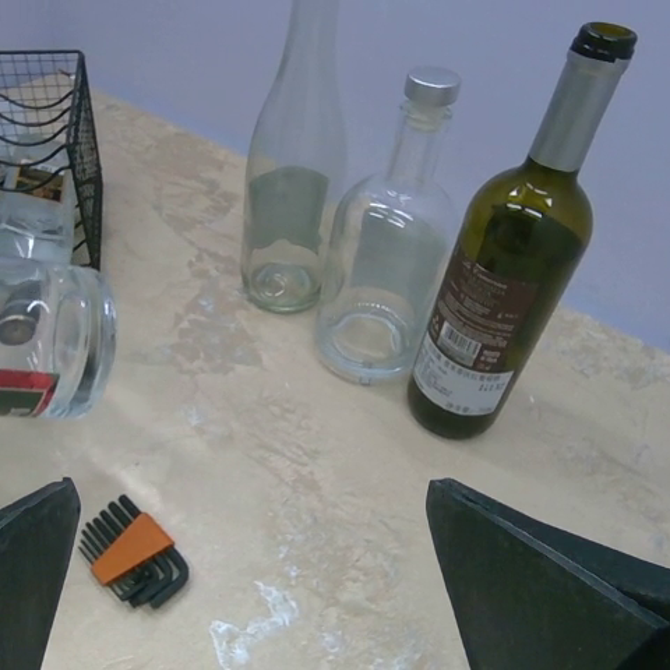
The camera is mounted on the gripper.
fingertip distance (the olive-green wine bottle) (centimeters): 27.0
the black cap at (606, 41) left-right relation to gripper: right
the black cap at (606, 41) ahead of fingertips along the gripper's axis (centimeters): 22.6
